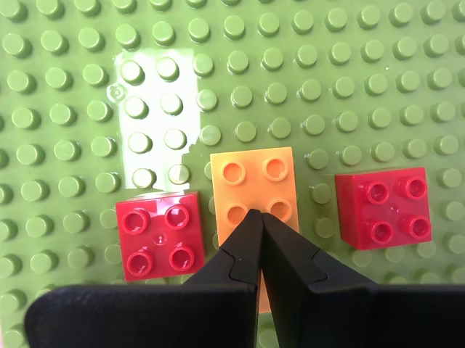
The answer for where the red bricks is vertically in the image relative to the baseplate is down.
Carrying the baseplate to the red bricks means a horizontal move to the left in the frame.
direction to move the baseplate to reach the yellow brick at (254,177), left or right: left
Sliding the yellow brick at (254,177) over to the red bricks would move it in the image in this vertical direction: down.
